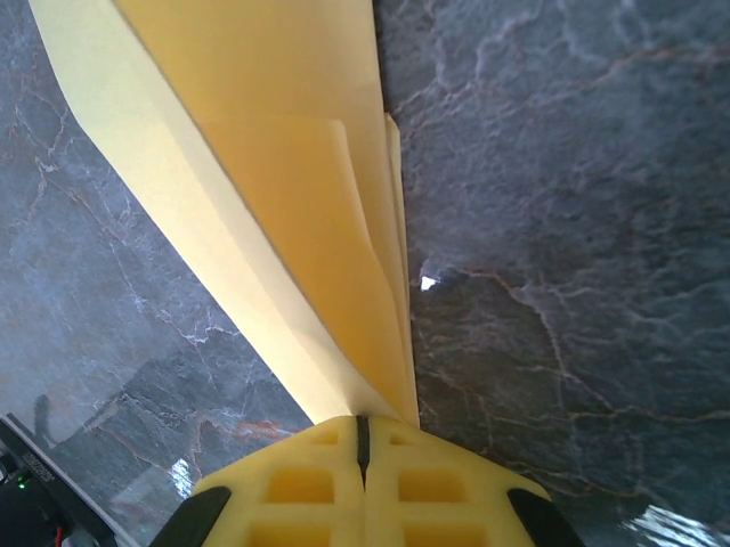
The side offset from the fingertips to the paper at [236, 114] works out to 0.023 metres left.
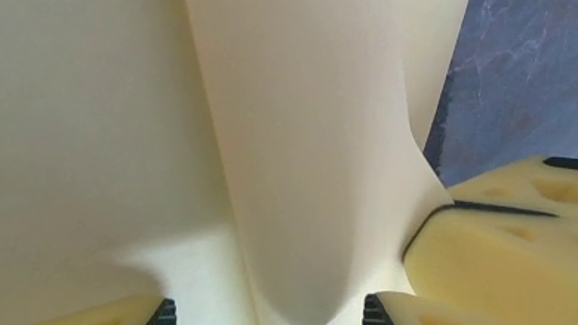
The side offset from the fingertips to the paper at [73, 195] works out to 0.025 metres left.
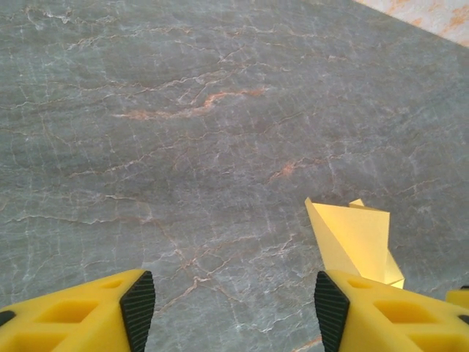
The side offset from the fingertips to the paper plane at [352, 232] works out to 0.117 metres right.
